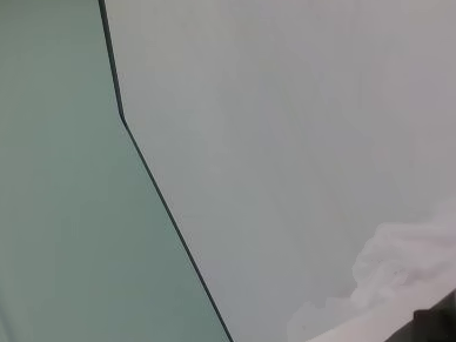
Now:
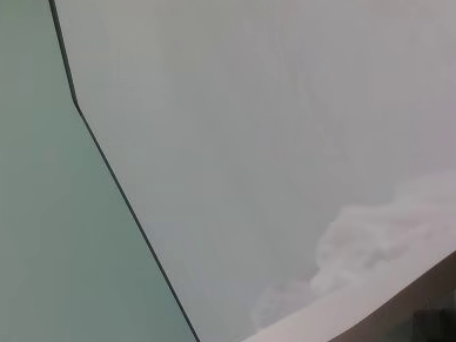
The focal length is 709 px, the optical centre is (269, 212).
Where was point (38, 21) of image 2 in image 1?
[84, 39]
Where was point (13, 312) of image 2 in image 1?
[53, 322]
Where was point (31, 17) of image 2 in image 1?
[77, 34]
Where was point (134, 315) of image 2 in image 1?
[171, 329]
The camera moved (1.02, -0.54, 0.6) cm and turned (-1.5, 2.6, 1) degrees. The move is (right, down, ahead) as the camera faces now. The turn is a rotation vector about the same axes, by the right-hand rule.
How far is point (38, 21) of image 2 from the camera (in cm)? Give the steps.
Same point in image 1: (84, 39)
Lens distortion: small
Without the rotation = (84, 39) rotated by (1.5, -2.6, -1) degrees = (45, 20)
Disparity in x = 45 − 38 = 7 px, too small to triangulate
Depth by eye ≈ 165.0 cm
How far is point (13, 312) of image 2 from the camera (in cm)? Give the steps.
Same point in image 1: (53, 322)
Lens distortion: small
Without the rotation = (53, 322) rotated by (1.5, -2.6, -1) degrees = (20, 309)
Disparity in x = 20 − 13 = 7 px, too small to triangulate
Depth by eye ≈ 146.1 cm
